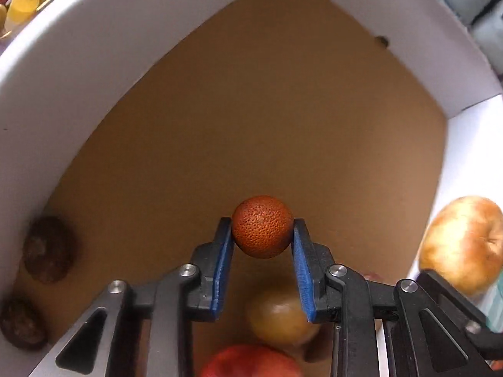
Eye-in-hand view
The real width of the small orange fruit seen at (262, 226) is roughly 0.030 m.
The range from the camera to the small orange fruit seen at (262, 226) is 0.108 m.
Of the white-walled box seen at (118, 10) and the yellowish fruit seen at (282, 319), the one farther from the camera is the yellowish fruit.
